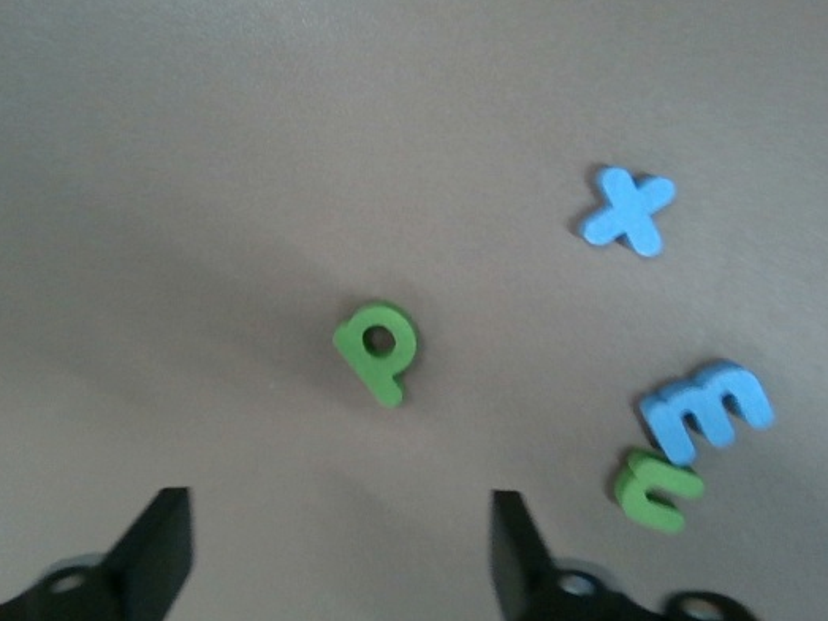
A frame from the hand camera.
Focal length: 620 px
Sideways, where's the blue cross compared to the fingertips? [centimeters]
Right: 8.9cm.

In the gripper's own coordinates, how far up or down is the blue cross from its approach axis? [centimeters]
Up: 9.1cm.

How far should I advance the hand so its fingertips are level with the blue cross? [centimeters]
3.1cm.

